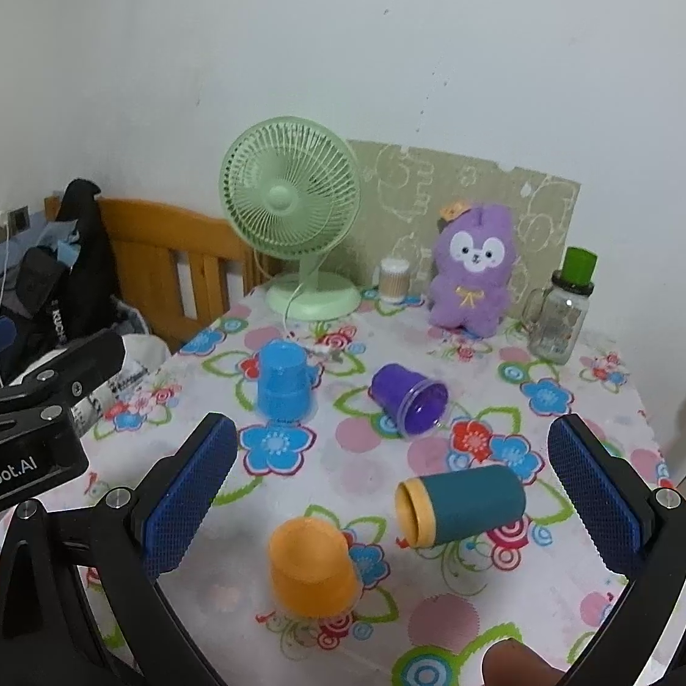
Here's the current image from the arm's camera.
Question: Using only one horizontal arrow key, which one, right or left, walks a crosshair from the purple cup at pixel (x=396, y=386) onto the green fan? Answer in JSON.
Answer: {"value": "left"}

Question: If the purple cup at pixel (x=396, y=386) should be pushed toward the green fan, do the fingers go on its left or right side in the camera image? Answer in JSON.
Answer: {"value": "right"}

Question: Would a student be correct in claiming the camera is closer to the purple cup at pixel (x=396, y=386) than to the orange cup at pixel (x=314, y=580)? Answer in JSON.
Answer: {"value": "no"}

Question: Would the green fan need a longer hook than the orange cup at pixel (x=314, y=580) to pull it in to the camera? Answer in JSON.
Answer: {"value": "yes"}

